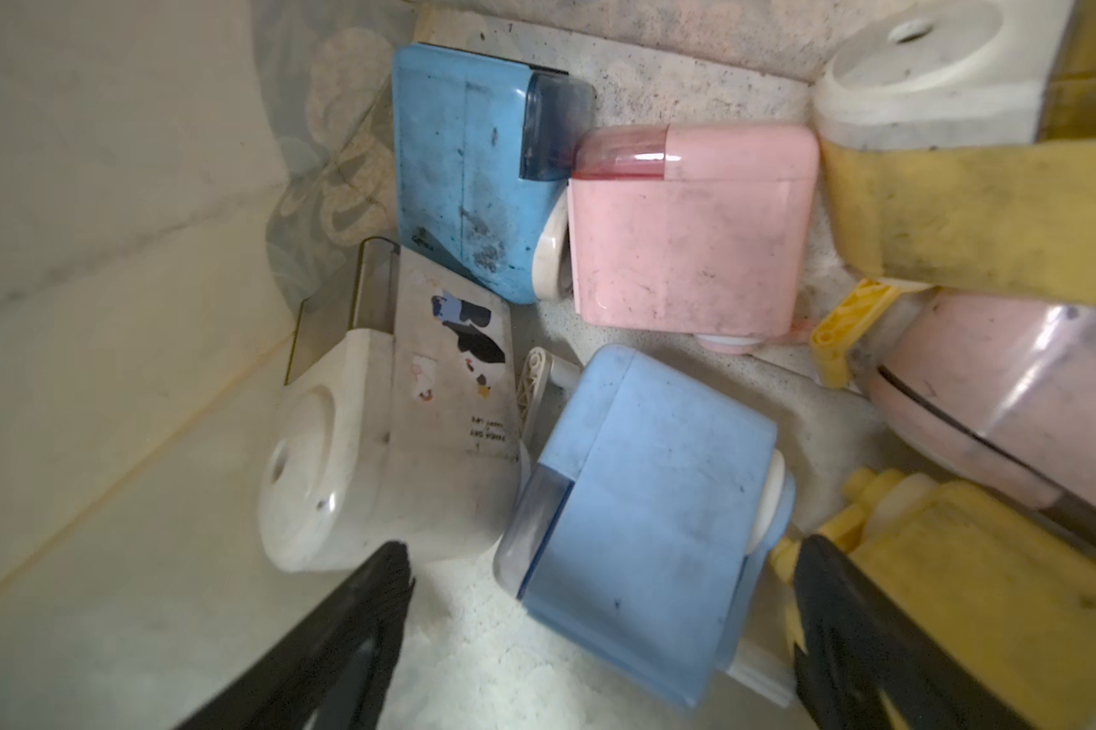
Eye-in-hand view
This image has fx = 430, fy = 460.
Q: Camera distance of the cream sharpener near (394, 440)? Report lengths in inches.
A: 5in.
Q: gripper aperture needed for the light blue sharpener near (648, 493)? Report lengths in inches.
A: 3in.
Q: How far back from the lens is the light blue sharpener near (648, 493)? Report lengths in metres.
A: 0.12m.
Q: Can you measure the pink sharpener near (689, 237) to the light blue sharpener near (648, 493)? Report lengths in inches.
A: 3in.
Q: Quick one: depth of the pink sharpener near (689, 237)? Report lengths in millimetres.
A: 139mm.
